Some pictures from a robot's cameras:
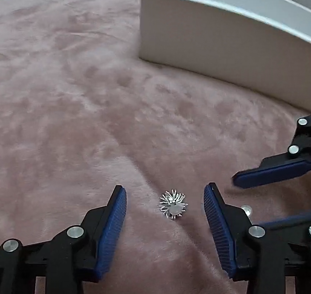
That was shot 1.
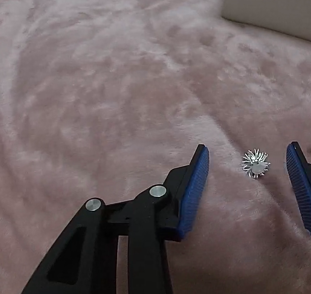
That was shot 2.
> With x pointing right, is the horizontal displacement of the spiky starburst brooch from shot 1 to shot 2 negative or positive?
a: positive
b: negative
a
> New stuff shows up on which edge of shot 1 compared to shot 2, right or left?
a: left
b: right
b
